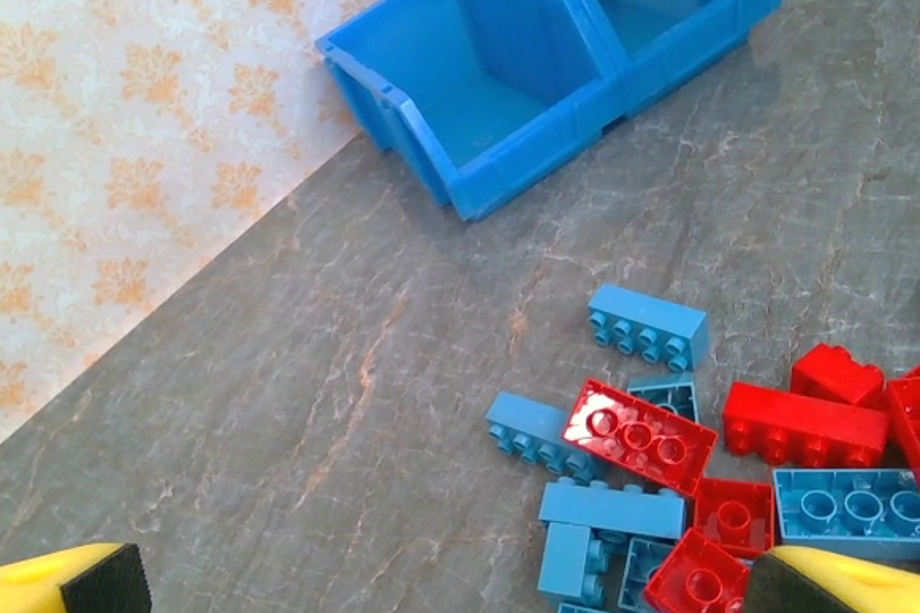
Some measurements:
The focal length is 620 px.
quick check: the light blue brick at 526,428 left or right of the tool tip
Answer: right
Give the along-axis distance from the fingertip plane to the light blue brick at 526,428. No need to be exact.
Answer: ~21 cm
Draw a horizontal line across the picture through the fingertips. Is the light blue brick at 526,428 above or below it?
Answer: above
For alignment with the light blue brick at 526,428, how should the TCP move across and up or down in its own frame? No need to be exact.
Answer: right 4 cm, down 11 cm
